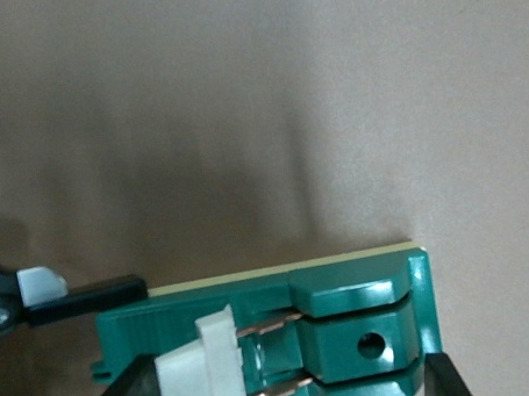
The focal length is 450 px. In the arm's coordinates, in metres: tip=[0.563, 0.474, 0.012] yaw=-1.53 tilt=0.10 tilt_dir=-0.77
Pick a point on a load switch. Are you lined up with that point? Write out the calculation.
Load switch: at (295, 332)
Going straight down, the gripper lands at: (291, 369)
Error right in the image ≈ 0.002 m
Error up in the image ≈ 0.017 m
Image right, in the arm's axes = (cos(yaw), sin(yaw)) = (cos(-1.53), sin(-1.53)) = (0.041, -0.999)
Image up, in the arm's axes = (-sin(yaw), cos(yaw)) = (0.999, 0.041)
Move = error right × image right + error up × image up = 0.002 × (0.041, -0.999) + 0.017 × (0.999, 0.041) = (0.017, -0.001) m
Target = tip + move = (0.563, 0.474) + (0.017, -0.001) = (0.580, 0.473) m
Distance to move = √(0.017² + (-0.001)²) = 0.017 m
Lined up (within 0.02 m)? 0.017 < 0.02, so yes
